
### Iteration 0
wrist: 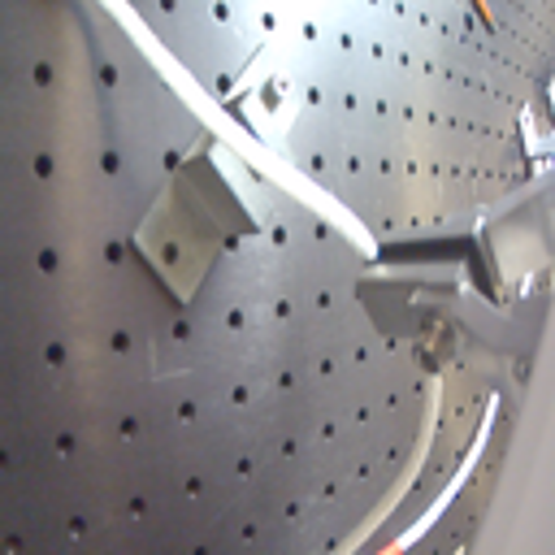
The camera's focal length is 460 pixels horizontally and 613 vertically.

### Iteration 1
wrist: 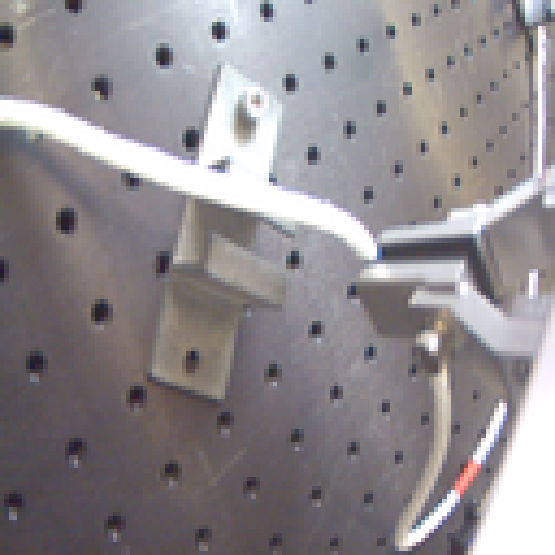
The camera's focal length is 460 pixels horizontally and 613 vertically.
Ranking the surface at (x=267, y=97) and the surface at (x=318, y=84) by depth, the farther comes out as the surface at (x=318, y=84).
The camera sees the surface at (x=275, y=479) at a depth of 17.5 centimeters.
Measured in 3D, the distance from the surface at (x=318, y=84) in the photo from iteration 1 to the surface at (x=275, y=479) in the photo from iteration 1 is 12.4 centimeters.
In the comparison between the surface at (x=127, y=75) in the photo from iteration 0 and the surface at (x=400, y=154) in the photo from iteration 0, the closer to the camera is the surface at (x=127, y=75) in the photo from iteration 0.
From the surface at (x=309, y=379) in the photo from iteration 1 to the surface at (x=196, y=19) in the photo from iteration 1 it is 11.5 centimeters.
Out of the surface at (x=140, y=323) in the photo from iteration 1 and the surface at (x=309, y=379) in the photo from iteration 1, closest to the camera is the surface at (x=140, y=323) in the photo from iteration 1.
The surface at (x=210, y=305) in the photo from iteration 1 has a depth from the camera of 15.5 centimeters.
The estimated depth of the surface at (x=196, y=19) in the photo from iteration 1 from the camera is 15.3 centimeters.
